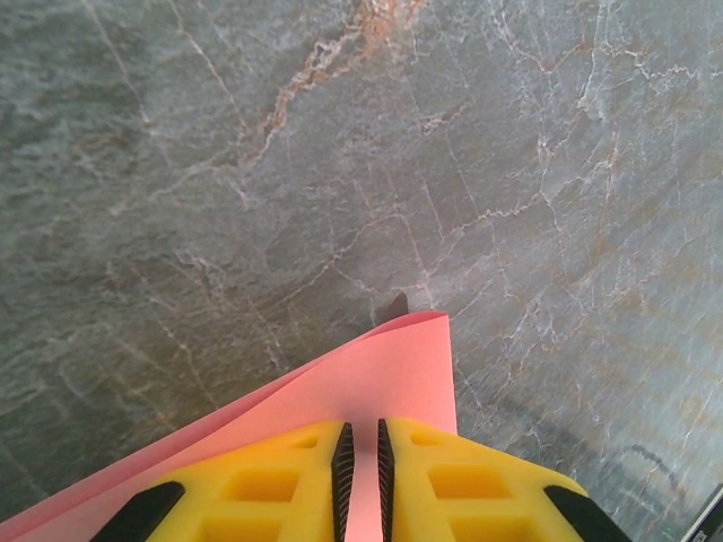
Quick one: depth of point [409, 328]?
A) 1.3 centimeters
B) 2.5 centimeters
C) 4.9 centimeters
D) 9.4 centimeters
D
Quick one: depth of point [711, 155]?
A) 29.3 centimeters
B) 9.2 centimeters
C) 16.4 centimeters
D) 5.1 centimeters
C
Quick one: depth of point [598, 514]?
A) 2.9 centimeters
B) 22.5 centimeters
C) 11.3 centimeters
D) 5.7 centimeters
D
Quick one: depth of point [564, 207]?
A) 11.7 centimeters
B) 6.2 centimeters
A
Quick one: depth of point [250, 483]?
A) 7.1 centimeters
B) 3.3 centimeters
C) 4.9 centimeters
A
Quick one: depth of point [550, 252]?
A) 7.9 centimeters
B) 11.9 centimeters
B
